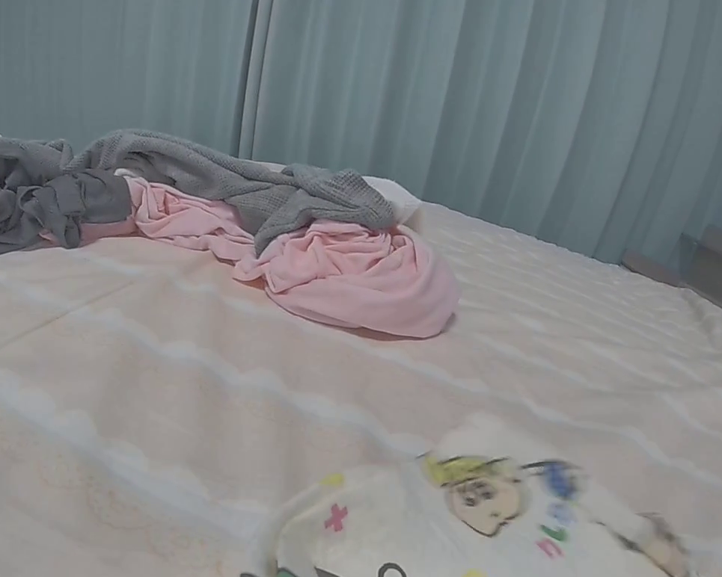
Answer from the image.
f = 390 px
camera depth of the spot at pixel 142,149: 356 mm
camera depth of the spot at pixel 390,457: 163 mm
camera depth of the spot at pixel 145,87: 1254 mm
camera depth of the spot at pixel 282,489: 131 mm
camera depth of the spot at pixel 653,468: 202 mm
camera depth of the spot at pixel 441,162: 1249 mm
